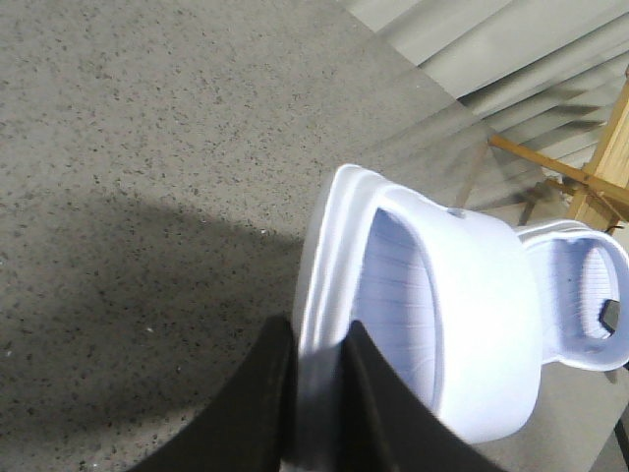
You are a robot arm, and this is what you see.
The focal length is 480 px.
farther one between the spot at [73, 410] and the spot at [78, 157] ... The spot at [78, 157].
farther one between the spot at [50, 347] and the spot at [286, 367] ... The spot at [50, 347].
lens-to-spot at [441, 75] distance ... 81.7 centimeters.
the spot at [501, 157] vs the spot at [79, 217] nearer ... The spot at [79, 217].
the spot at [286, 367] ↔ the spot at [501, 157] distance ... 102.9 centimeters.
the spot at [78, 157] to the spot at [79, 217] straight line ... 3.2 centimeters.
